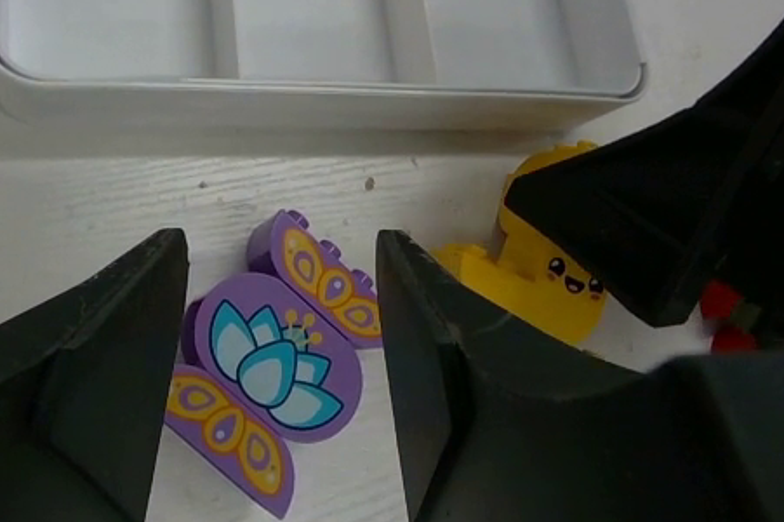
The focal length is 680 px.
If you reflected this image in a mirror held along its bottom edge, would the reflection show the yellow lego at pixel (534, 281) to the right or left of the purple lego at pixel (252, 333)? right
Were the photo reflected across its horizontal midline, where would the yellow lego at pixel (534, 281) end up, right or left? right
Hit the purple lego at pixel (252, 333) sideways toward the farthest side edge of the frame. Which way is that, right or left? right
